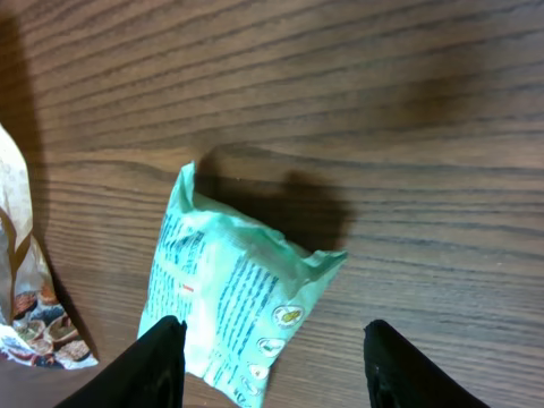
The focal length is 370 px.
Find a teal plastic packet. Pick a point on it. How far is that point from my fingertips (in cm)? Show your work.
Where the fingertips would meet: pixel (283, 337), depth ≈ 9.5 cm
Teal plastic packet: pixel (238, 281), depth ≈ 14.1 cm
Ahead = object depth − fingertip depth = 14.1 − 9.5 = 4.6 cm
Right of the fingertips ≈ -1.7 cm
Down from the fingertips ≈ -0.4 cm
Straight-line distance = √(ahead² + right² + down²) = √(4.6² + (-1.7)² + (-0.4)²) = 4.9 cm
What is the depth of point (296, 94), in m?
0.136
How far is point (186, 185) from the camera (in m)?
0.145
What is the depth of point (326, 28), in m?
0.124
